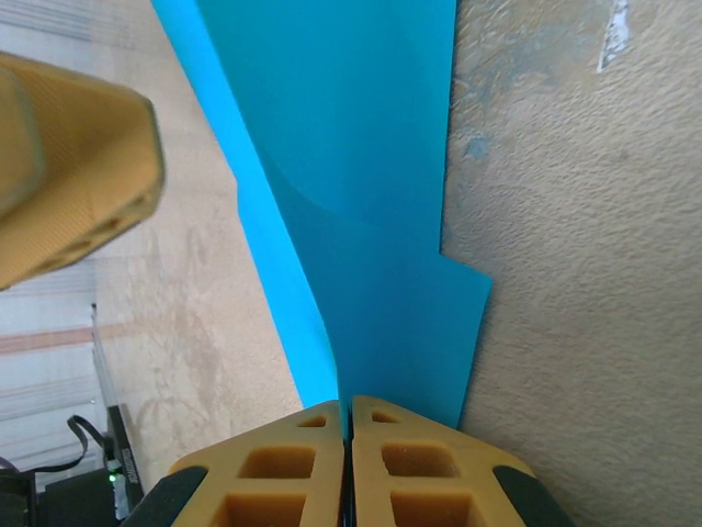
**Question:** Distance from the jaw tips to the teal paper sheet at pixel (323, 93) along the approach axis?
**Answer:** 0.9 inches

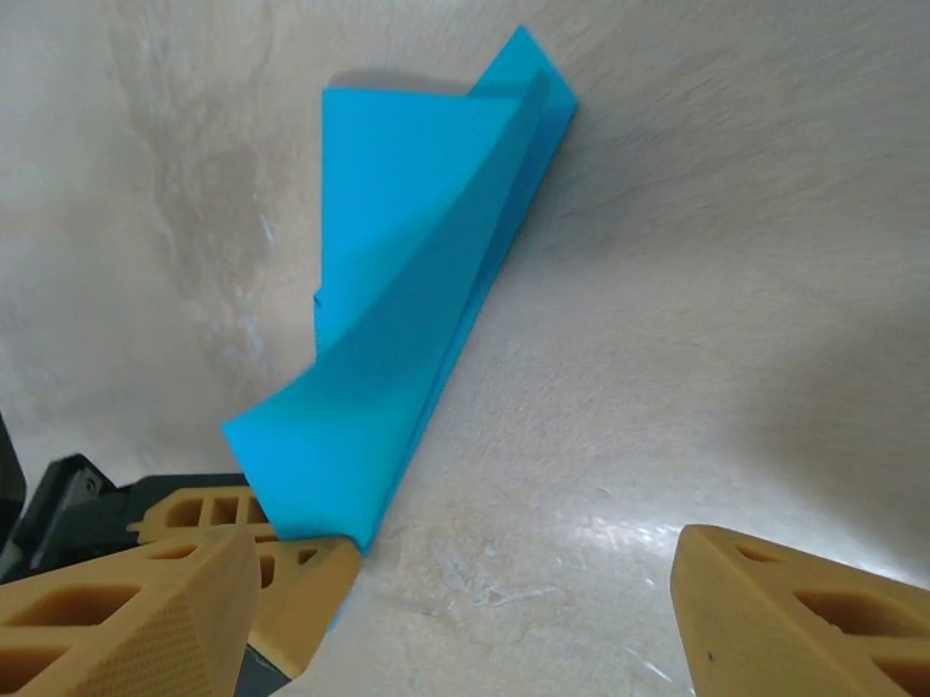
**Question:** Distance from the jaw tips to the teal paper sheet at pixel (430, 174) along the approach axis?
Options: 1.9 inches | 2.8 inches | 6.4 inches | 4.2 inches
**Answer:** 2.8 inches

